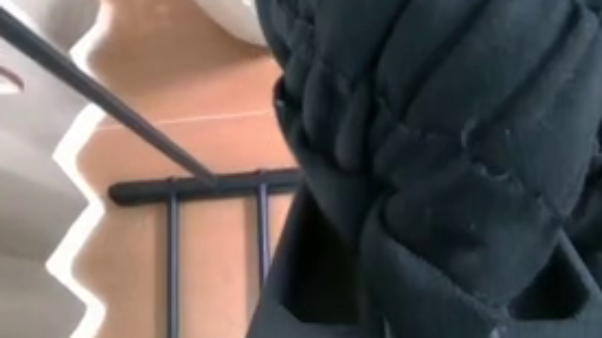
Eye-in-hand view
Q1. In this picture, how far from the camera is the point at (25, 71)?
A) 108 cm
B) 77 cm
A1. A)

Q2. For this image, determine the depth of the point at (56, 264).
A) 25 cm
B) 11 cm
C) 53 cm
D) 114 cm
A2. D)

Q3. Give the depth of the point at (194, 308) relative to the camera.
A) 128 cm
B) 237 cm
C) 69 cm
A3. A)

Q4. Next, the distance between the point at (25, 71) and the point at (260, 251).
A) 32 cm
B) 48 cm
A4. B)

